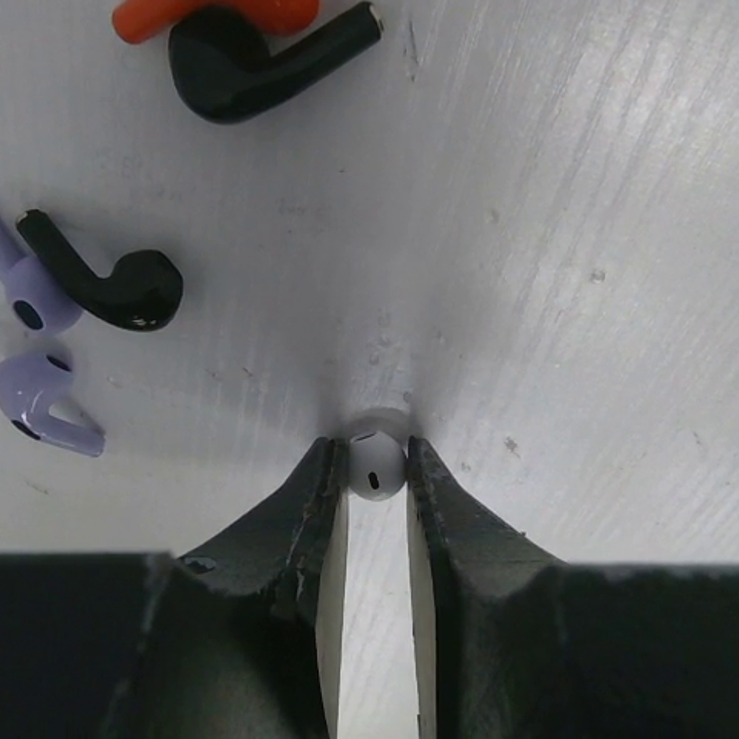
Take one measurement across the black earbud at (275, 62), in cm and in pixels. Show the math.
Real span ≈ 2.7 cm
Edges: (171, 66), (348, 60)
Apparent span = √((348 - 171)² + (66 - 60)²) = 177 px
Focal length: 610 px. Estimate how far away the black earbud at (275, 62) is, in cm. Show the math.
Depth = focal length × real span / apparent span = 610 × 2.7 / 177 = 9.3 cm
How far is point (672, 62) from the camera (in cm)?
9.5
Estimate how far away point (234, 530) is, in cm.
8.7
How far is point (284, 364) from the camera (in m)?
0.137
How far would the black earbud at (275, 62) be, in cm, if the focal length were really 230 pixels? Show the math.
Depth = focal length × real span / apparent span = 230 × 2.7 / 177 = 3.5 cm
